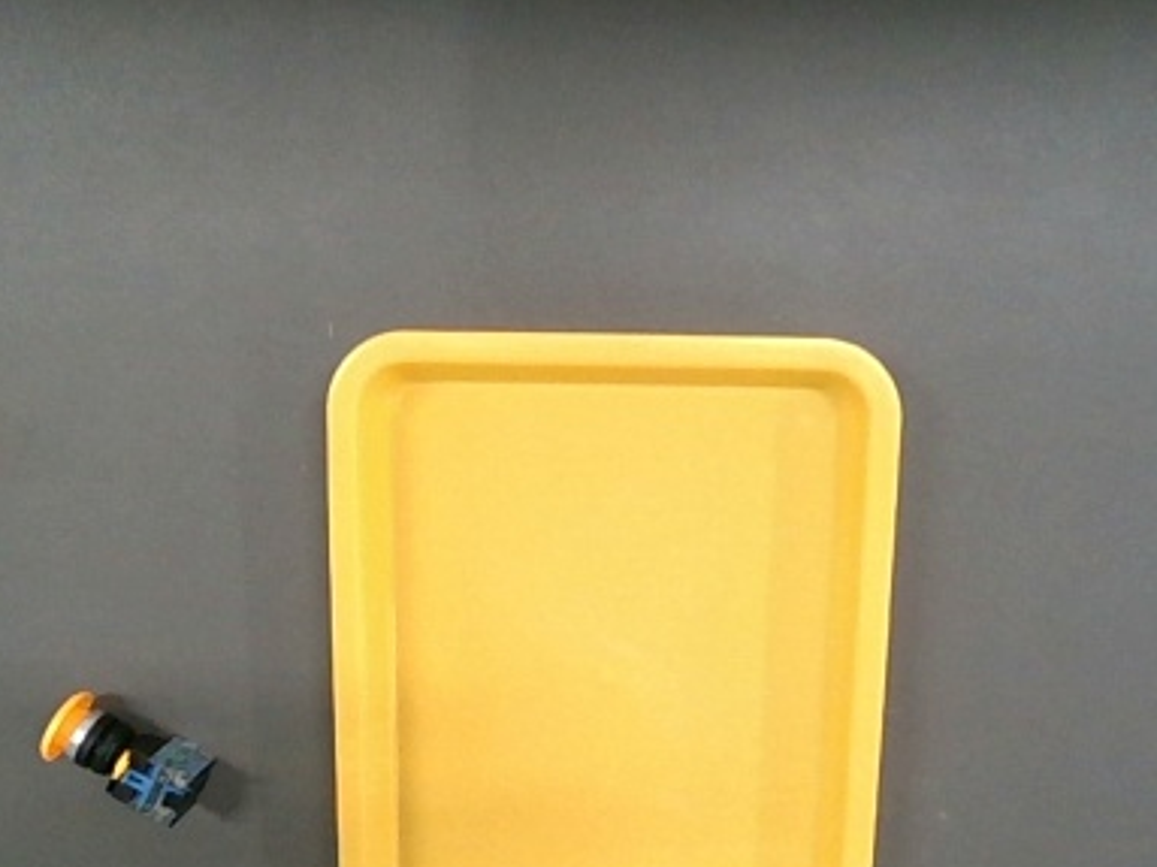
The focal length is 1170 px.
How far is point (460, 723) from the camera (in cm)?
60.4
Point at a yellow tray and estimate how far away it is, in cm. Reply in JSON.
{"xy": [614, 545], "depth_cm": 58.2}
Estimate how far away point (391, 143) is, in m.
0.555
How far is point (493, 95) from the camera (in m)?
0.548
